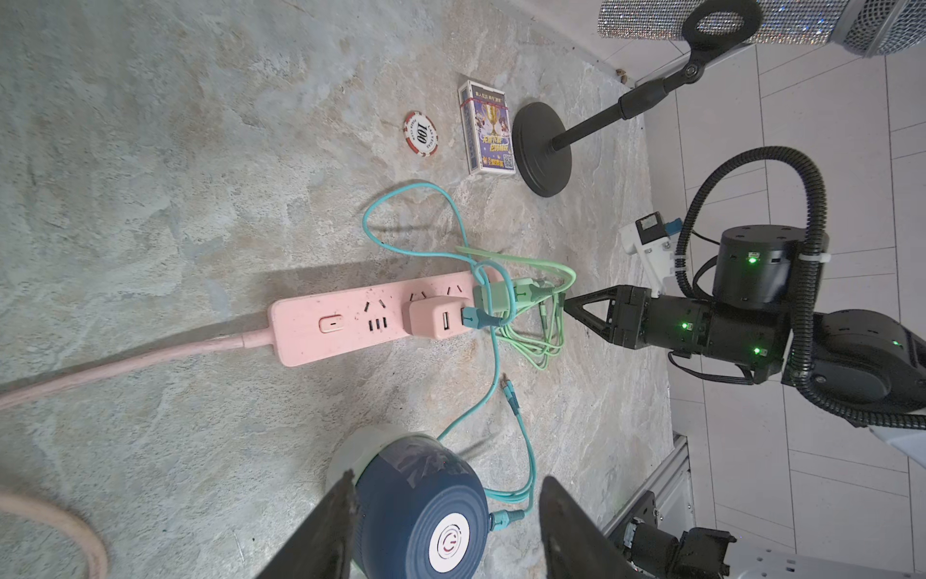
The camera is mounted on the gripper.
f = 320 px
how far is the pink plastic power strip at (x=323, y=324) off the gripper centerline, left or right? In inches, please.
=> 3.5 in left
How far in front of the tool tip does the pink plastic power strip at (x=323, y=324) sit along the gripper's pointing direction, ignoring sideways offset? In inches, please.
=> 5.3 in
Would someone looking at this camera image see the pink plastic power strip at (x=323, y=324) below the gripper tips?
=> no
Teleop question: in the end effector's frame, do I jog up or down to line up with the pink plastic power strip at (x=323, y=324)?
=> down
